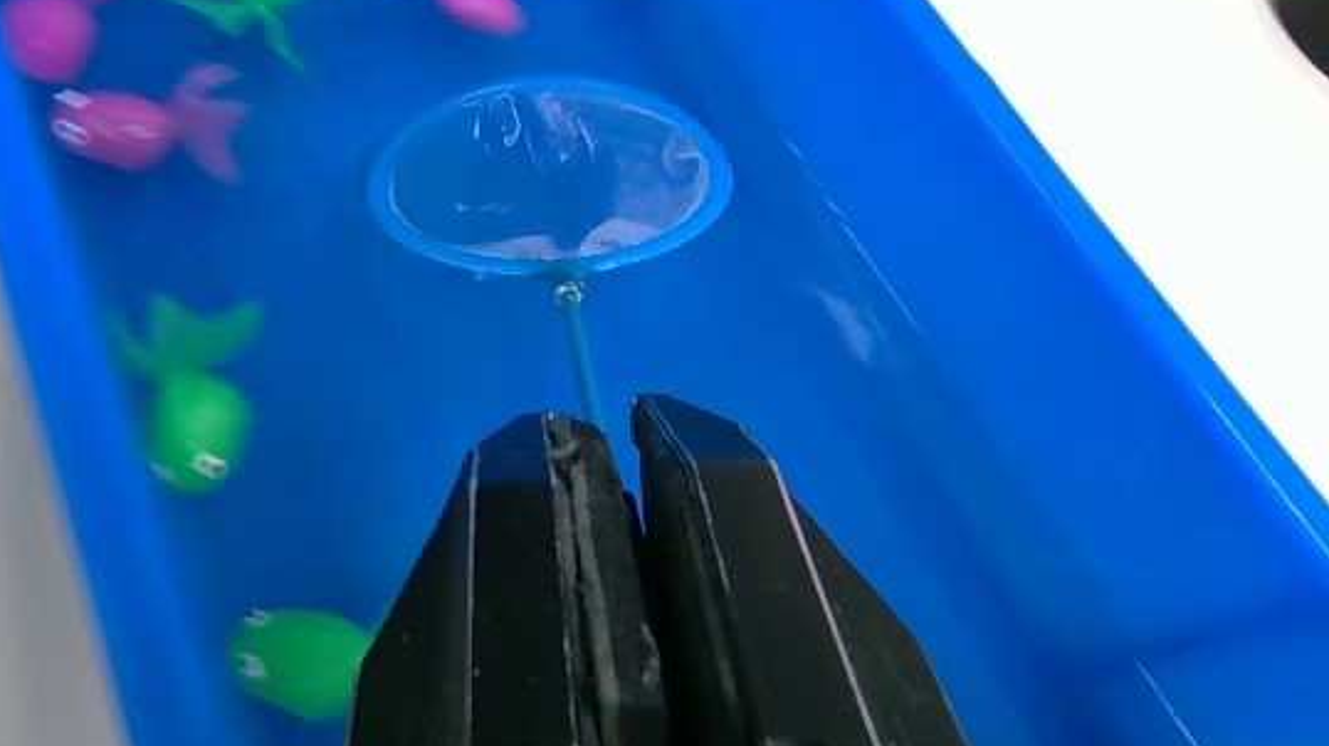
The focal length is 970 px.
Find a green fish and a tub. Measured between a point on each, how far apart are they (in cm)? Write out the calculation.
Green fish: pixel (198, 423), depth ≈ 18.3 cm
Tub: pixel (905, 305), depth ≈ 22.9 cm
Difference in the image plane ≈ 15.3 cm
Depth difference = 22.9 − 18.3 = 4.6 cm
Distance = √(difference in the image plane² + depth difference²) = √(15.3² + 4.6²) = 16.0 cm
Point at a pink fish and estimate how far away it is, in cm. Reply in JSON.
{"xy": [473, 1], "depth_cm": 24.5}
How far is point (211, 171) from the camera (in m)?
0.210
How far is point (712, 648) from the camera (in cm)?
6.2
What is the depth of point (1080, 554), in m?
0.199
